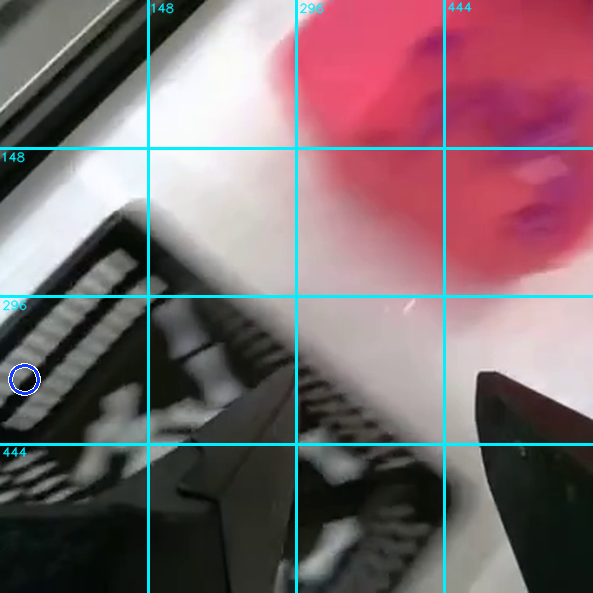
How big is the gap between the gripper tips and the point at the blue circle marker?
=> 15.2 cm.
